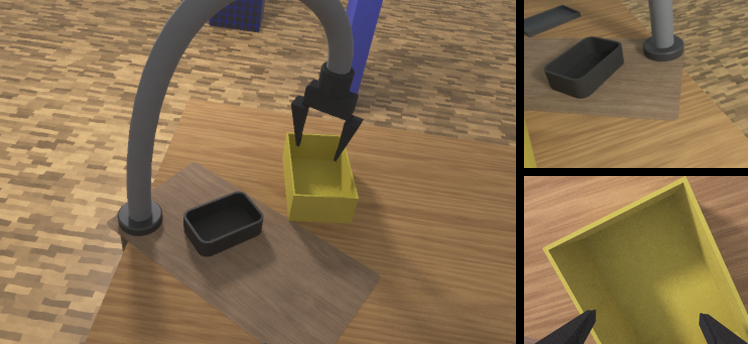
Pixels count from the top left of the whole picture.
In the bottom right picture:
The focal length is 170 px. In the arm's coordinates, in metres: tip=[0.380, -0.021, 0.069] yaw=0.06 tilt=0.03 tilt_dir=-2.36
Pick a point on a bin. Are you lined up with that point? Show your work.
Bin: at (651, 276)
Spot straight below the gripper: (650, 277)
Gap right in the image ≈ 0.001 m
Gap up in the image ≈ 0.003 m
Image right, in the arm's axes = (cos(yaw), sin(yaw)) = (cos(0.06), sin(0.06)) = (0.998, 0.060)
Image up, in the arm's axes = (-sin(yaw), cos(yaw)) = (-0.060, 0.998)
Move = gap right · image right + gap up · image up = 0.001 · (0.998, 0.060) + 0.003 · (-0.060, 0.998) = (0.001, 0.003) m
New position = tip + move = (0.380, -0.021) + (0.001, 0.003) = (0.381, -0.018) m
Distance to move = √(0.001² + 0.003²) = 0.003 m
Lined up (within 0.02 m)? 0.003 < 0.02, so yes
